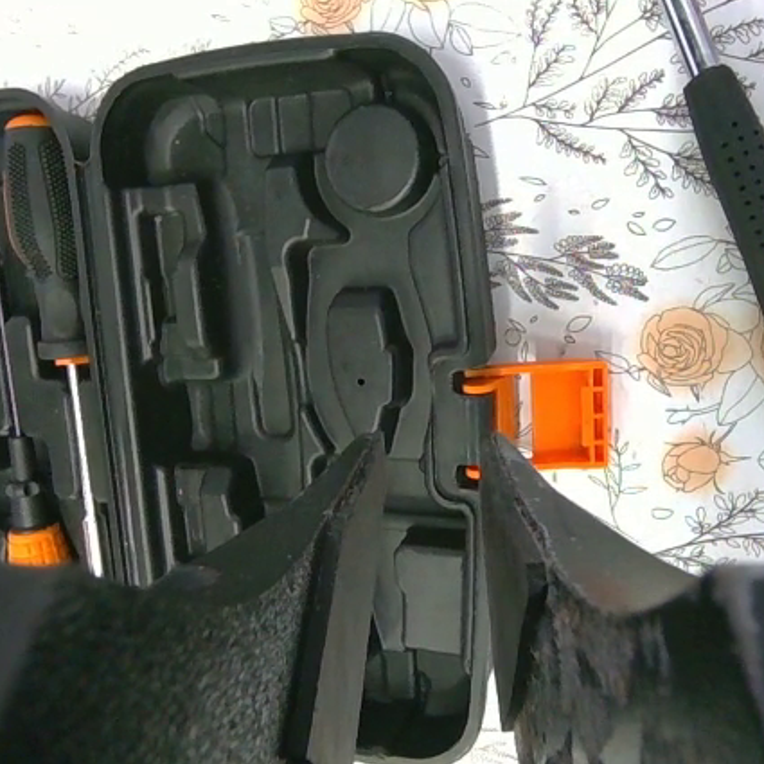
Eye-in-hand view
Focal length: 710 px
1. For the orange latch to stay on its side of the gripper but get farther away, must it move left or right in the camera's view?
Right.
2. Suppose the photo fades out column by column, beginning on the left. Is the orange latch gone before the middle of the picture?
No.
